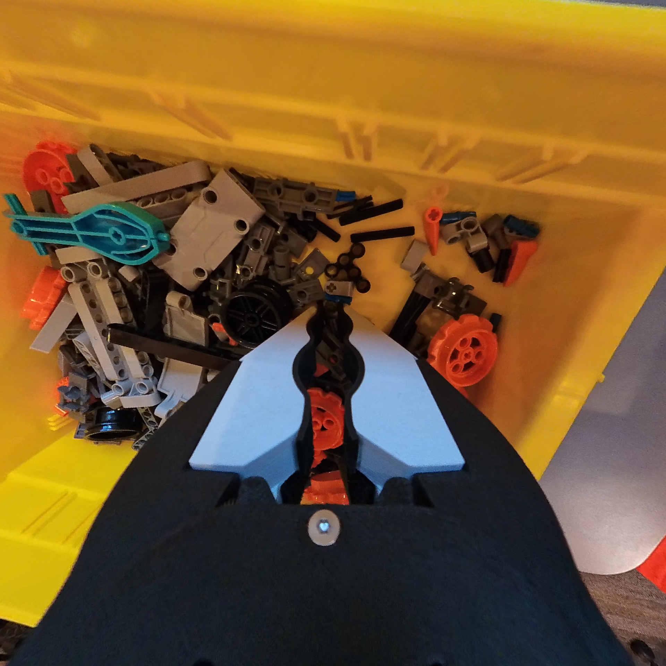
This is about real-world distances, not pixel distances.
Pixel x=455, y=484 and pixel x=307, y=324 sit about 8 centimetres from each other.
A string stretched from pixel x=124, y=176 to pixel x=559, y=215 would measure 20 centimetres.
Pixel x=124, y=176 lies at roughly 14 centimetres from the camera.
